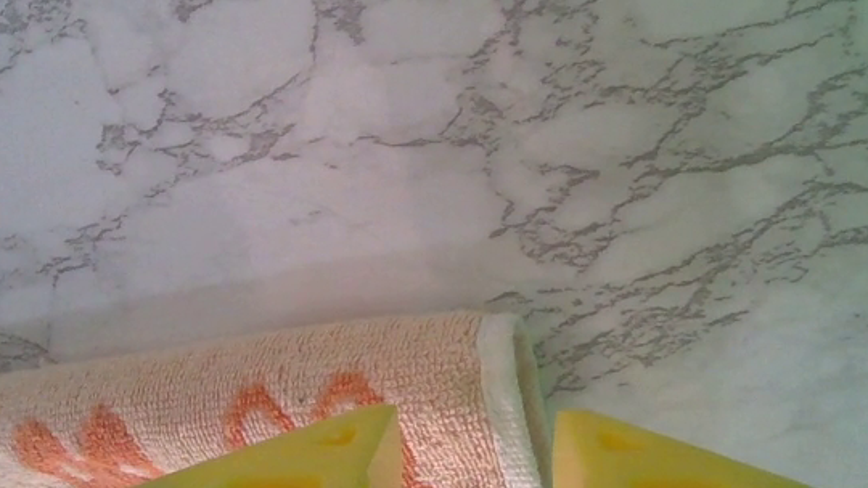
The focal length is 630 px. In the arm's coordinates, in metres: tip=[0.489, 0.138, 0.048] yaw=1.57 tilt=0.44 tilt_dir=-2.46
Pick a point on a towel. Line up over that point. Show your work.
Towel: pixel (58, 437)
Spot straight below the gripper: (519, 375)
Gap right in the picture ~ -0.107 m
Gap up in the picture ~ -0.025 m
Picture right, in the arm's axes = (cos(yaw), sin(yaw)) = (cos(1.57), sin(1.57)) = (0.001, 1.000)
Picture up, in the arm's axes = (-sin(yaw), cos(yaw)) = (-1.000, 0.001)
Move = gap right * picture right + gap up * picture up = -0.107 * (0.001, 1.000) + (-0.025) * (-1.000, 0.001) = (0.025, -0.107) m
Target = tip + move = (0.489, 0.138) + (0.025, -0.107) = (0.514, 0.031) m
Distance to move = sqrt(0.025**2 + (-0.107)**2) = 0.110 m
Lined up to begin with (within 0.02 m)? 0.110 >= 0.02, so no
